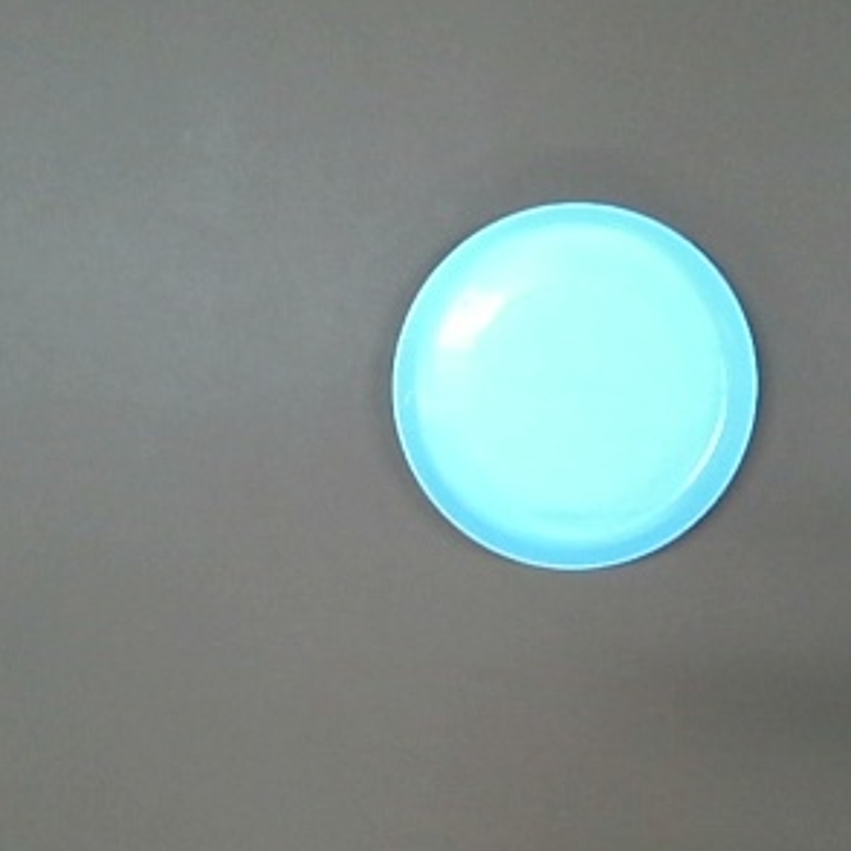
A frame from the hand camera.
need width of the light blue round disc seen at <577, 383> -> ~18.5 cm
